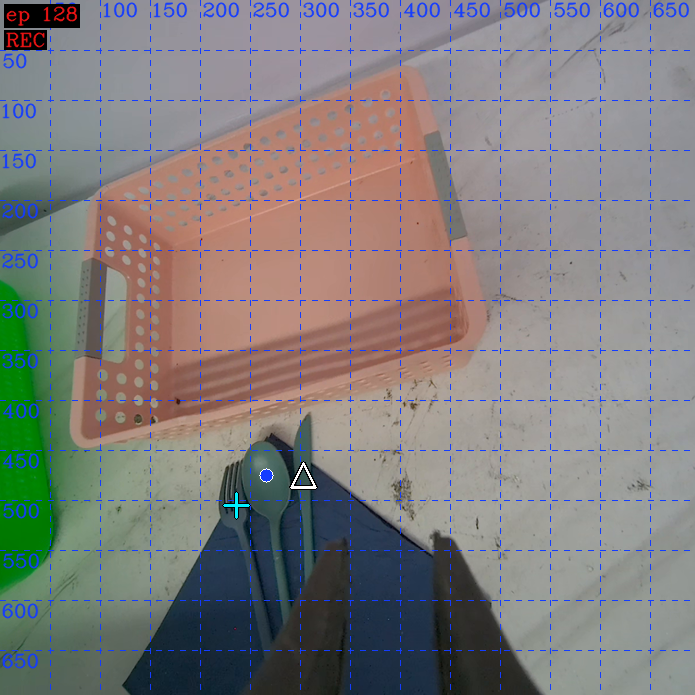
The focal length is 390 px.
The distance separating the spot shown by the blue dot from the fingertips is 9 in.
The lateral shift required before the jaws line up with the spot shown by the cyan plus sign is 4 in left.
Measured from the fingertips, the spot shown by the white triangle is 9 in away.
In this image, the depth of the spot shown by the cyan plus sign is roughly 12 in.
